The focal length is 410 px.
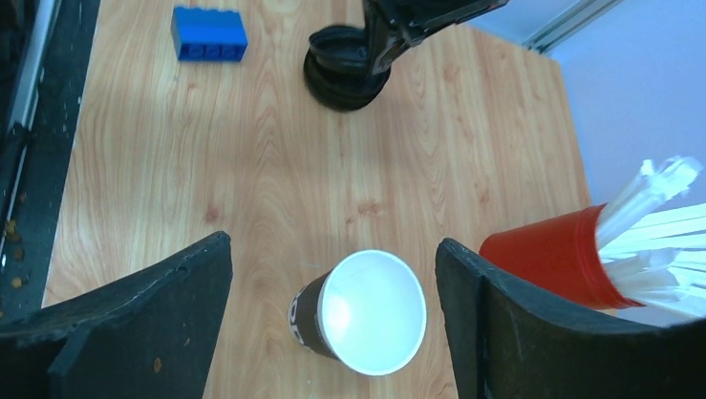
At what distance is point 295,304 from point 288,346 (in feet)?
0.143

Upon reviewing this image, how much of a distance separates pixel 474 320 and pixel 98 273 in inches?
12.46

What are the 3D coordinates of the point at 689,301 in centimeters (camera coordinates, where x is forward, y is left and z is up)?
(33.9, -27.8, -8.4)

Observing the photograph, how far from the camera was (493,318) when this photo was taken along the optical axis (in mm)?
88

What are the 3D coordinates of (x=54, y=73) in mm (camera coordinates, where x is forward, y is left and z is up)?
(356, 264, 111)

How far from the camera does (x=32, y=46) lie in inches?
13.48

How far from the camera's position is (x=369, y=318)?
306 mm

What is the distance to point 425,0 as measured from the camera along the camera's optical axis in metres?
0.298

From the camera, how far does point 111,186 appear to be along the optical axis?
340mm

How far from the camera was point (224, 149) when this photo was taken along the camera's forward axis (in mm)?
397

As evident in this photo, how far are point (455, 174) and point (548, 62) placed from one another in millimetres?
362

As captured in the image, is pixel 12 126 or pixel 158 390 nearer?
pixel 158 390

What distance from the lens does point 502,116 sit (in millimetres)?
617

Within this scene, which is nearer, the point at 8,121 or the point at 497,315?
the point at 497,315

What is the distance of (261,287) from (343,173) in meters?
0.153

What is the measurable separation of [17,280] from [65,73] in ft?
0.603

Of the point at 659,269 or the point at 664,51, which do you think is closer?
the point at 659,269

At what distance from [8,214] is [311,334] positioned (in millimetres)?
250

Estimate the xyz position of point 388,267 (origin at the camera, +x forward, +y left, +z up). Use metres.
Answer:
(0.318, -0.027, -0.053)

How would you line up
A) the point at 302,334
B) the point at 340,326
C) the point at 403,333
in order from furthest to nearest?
the point at 302,334
the point at 403,333
the point at 340,326

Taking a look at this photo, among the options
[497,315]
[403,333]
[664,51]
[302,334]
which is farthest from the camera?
[664,51]

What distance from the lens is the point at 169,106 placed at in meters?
0.382

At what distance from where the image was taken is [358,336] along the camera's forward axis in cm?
29.7
